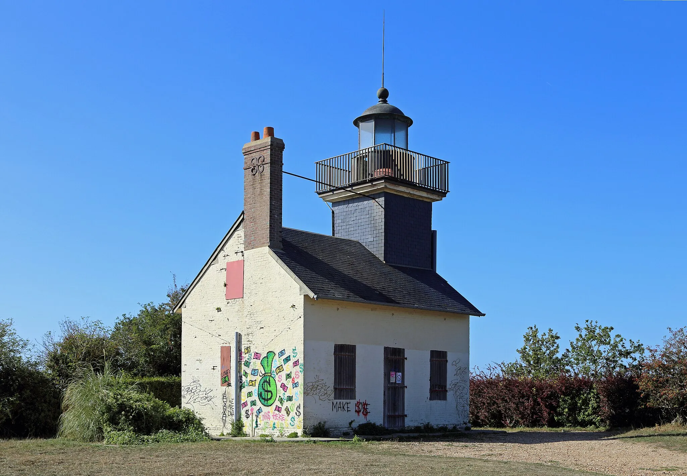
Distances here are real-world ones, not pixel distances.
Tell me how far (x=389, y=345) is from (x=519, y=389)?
6195 millimetres

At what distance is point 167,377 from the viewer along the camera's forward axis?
21500mm

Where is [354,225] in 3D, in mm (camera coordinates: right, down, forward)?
(333, -380, 22172)

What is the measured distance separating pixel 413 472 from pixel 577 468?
311 centimetres

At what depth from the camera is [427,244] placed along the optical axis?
22.6 meters

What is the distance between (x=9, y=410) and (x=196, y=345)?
4751mm

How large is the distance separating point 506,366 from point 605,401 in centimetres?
858

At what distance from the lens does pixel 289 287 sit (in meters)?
17.1

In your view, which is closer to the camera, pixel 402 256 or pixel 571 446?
pixel 571 446

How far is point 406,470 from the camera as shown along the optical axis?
11.1 meters

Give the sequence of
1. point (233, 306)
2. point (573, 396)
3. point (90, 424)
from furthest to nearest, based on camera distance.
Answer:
point (573, 396) → point (233, 306) → point (90, 424)

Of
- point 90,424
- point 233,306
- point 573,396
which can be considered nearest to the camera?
point 90,424

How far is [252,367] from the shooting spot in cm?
1766

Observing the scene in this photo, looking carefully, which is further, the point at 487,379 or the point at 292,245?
the point at 487,379

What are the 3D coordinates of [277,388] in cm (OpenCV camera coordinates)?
(-153, 352, 1697)

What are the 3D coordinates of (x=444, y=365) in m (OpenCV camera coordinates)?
(2.84, 3.58, 20.30)

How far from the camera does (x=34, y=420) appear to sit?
60.6 ft

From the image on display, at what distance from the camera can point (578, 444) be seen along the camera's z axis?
16578mm

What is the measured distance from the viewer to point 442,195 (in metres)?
22.8

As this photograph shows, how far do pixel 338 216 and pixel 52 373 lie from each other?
30.9ft

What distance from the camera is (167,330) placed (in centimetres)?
2402

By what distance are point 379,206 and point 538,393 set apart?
7638mm

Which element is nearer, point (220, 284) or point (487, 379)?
point (220, 284)
